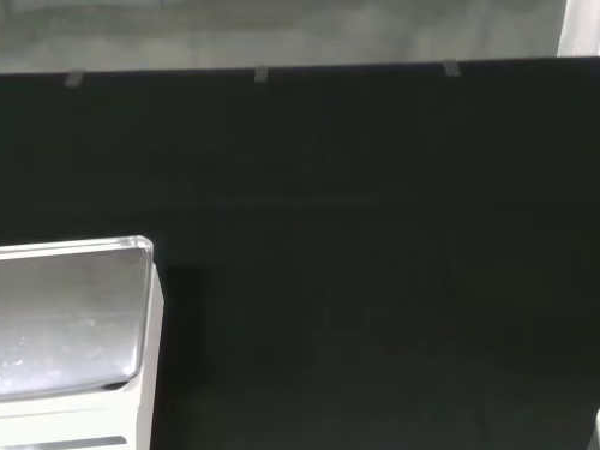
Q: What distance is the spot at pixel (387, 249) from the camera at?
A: 0.740 metres
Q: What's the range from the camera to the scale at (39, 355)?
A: 0.549 metres
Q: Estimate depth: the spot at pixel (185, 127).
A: 0.926 metres
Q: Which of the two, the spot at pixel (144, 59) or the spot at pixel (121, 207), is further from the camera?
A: the spot at pixel (144, 59)
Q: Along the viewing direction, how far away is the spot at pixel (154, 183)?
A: 0.834 metres
